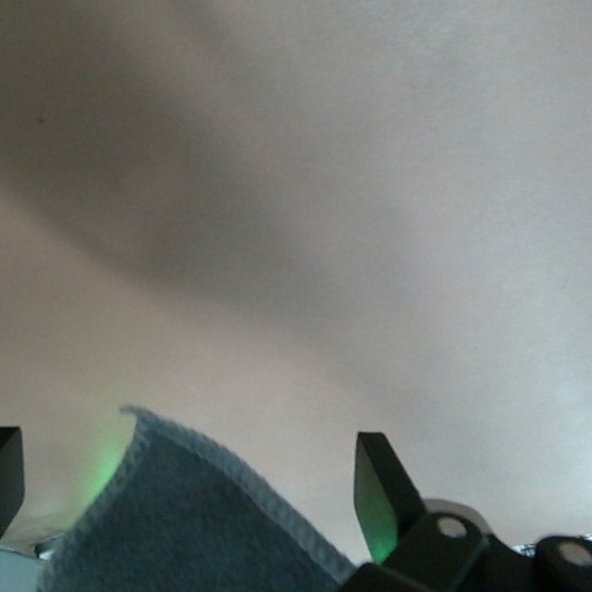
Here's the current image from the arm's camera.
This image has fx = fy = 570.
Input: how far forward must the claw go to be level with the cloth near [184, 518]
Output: ~35 millimeters.
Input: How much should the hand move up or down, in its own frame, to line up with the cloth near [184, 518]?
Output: 38 millimeters down.
